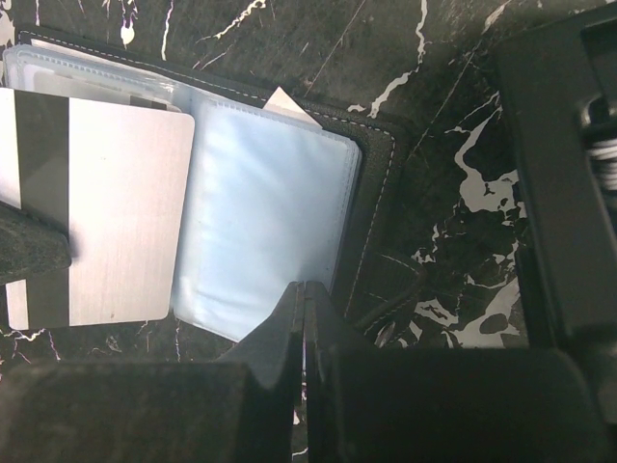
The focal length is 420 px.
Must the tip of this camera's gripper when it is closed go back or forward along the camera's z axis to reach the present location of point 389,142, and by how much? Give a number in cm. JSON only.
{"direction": "back", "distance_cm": 1.9}

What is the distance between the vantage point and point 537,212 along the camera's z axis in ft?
0.21

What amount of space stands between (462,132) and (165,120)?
9.1 cm

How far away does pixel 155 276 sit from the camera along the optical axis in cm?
15.7

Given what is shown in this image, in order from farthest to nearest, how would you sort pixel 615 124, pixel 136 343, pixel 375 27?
pixel 136 343
pixel 375 27
pixel 615 124

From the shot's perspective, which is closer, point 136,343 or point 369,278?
point 369,278

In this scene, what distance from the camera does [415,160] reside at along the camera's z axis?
129 millimetres

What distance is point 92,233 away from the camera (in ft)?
0.46

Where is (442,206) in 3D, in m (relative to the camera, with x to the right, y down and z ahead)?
(0.042, -0.008, 0.131)

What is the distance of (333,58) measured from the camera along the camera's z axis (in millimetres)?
127

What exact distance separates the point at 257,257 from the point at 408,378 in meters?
0.12

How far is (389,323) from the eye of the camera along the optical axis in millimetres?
152

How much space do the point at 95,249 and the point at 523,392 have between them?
0.14 m

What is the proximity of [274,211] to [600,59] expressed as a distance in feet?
0.32

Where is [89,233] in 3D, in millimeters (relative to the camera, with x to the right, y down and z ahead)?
(-73, 1, 139)

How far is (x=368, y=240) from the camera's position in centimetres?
14.3

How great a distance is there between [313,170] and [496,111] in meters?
0.06

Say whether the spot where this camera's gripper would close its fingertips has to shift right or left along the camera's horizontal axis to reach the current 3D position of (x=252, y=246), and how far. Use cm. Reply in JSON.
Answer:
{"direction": "left", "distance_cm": 1.9}

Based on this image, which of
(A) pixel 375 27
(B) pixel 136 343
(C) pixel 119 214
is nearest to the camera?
(A) pixel 375 27

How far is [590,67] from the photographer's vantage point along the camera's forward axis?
0.07 meters

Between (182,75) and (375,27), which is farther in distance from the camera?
(182,75)

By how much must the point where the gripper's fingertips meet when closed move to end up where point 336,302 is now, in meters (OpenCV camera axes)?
(0.011, 0.005, 0.003)

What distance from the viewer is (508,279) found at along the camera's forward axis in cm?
13.1

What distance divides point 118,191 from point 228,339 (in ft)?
0.24

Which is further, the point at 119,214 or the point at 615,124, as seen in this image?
the point at 119,214

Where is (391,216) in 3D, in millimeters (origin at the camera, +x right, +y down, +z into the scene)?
(27, -5, 138)

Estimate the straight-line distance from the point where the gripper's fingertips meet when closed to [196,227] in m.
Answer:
0.05
